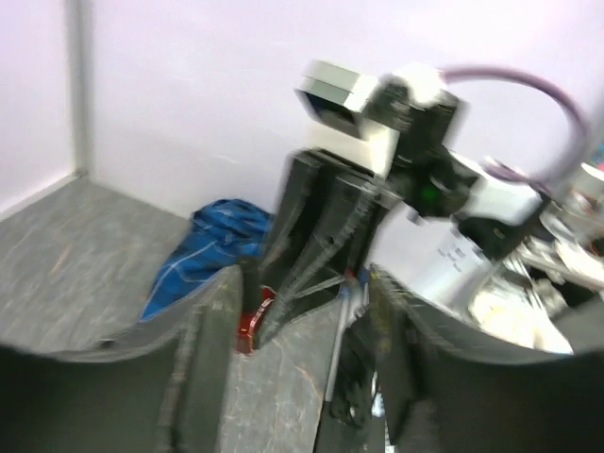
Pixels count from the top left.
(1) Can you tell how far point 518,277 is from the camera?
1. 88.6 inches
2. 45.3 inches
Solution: 2. 45.3 inches
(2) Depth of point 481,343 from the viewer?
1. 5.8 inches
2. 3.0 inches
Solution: 2. 3.0 inches
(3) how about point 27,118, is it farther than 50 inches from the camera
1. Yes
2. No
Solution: 2. No
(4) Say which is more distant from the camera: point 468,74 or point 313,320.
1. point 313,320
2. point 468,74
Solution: 1. point 313,320
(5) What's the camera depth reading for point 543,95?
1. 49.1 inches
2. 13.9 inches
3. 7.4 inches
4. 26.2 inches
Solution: 4. 26.2 inches
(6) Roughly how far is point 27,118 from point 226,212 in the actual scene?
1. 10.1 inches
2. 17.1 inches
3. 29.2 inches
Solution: 2. 17.1 inches
